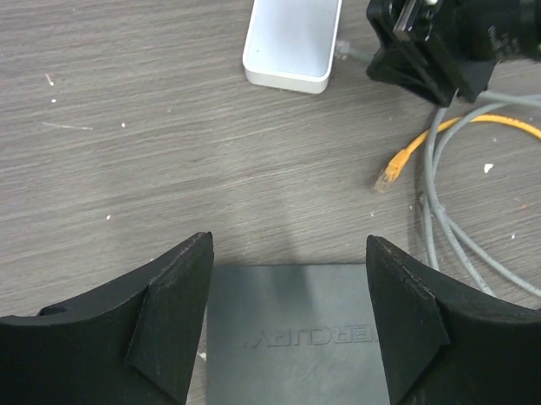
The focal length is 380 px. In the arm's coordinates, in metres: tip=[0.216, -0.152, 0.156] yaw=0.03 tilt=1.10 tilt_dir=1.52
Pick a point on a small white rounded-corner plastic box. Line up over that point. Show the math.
Small white rounded-corner plastic box: pixel (296, 15)
Going straight down, the gripper lands at: (262, 263)
Offset right in the picture ≈ 0.020 m
Offset up in the picture ≈ 0.193 m
Picture right, in the arm's axes = (cos(yaw), sin(yaw)) = (cos(0.03), sin(0.03)) = (1.000, 0.030)
Picture up, in the arm's axes = (-sin(yaw), cos(yaw)) = (-0.030, 1.000)
Move = offset right × picture right + offset up × picture up = 0.020 × (1.000, 0.030) + 0.193 × (-0.030, 1.000) = (0.014, 0.194) m
Target = tip + move = (0.216, -0.152) + (0.014, 0.194) = (0.230, 0.042) m
Distance to move = √(0.014² + 0.194²) = 0.195 m
Lined up before moving (within 0.02 m)? 0.195 ≥ 0.02, so no
